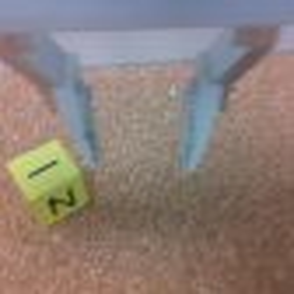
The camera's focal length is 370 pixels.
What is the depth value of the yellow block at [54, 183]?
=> That's 22 centimetres.
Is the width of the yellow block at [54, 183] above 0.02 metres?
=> yep
